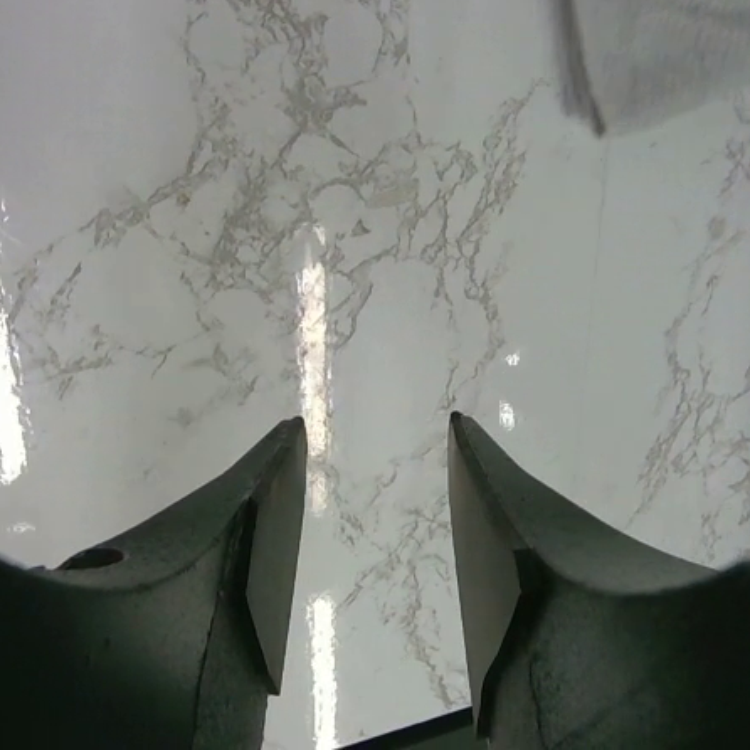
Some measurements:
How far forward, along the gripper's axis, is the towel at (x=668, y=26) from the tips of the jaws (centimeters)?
23.9 centimeters.
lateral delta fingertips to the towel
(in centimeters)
Should be 14.1 centimeters right.
